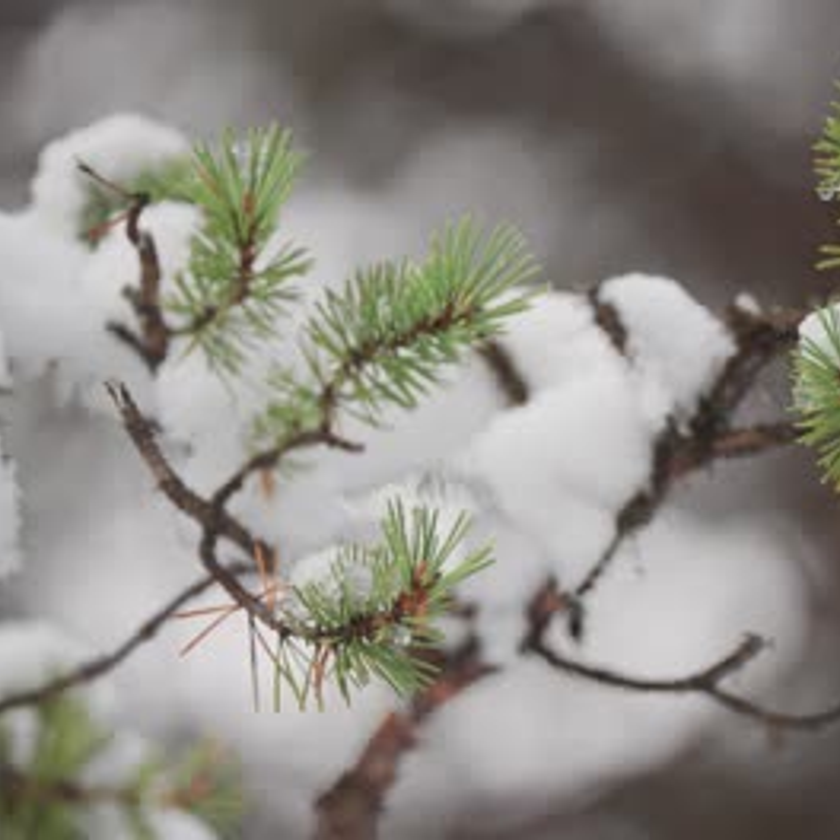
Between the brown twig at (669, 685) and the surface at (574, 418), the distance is 9.3 centimetres.
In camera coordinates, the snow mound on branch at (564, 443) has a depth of 66.1 centimetres.
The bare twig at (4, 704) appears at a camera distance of 62.5 centimetres.
